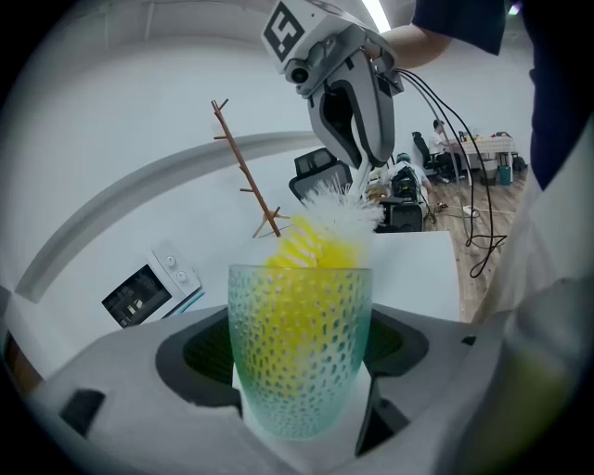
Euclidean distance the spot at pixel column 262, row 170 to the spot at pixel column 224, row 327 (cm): 128.2
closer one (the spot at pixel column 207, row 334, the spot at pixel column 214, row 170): spot at pixel column 207, row 334
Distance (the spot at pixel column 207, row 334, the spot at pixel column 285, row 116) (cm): 169.9
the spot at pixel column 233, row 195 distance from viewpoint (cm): 99.2
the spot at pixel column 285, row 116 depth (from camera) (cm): 117.8
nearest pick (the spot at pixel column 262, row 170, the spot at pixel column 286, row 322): spot at pixel column 286, row 322
